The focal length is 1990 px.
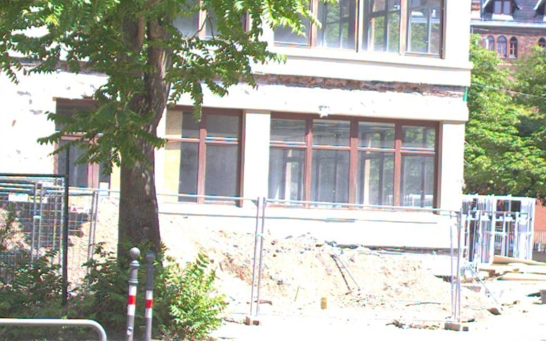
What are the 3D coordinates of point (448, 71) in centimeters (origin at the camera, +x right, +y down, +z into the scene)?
(479, -267, 5438)

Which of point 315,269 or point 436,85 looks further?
point 436,85

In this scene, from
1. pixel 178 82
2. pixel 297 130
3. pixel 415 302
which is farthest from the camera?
pixel 297 130

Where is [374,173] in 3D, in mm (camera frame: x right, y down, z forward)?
(2735, 68, 53809)

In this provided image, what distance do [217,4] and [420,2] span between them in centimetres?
3163

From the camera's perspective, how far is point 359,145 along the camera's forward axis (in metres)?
53.7

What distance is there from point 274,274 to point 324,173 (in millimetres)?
12345

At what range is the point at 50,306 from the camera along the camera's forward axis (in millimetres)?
22843

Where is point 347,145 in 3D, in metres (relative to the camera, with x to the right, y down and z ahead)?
(1.99, -0.67, 53.52)

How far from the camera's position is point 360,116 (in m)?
53.7

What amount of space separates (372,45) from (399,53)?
2.44ft

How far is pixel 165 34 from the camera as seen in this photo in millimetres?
24204

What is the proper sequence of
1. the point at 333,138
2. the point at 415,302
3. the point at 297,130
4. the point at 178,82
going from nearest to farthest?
the point at 178,82
the point at 415,302
the point at 333,138
the point at 297,130

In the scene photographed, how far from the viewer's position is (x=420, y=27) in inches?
2139

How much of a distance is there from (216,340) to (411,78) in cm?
3122

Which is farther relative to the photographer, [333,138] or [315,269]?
[333,138]

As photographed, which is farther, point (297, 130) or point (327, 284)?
point (297, 130)

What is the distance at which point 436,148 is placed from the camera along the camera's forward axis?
5455 centimetres

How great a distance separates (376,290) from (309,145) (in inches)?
499

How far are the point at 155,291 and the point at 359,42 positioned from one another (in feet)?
140

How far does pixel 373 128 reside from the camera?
177 feet

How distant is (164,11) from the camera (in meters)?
23.5

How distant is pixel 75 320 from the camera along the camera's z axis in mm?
22744
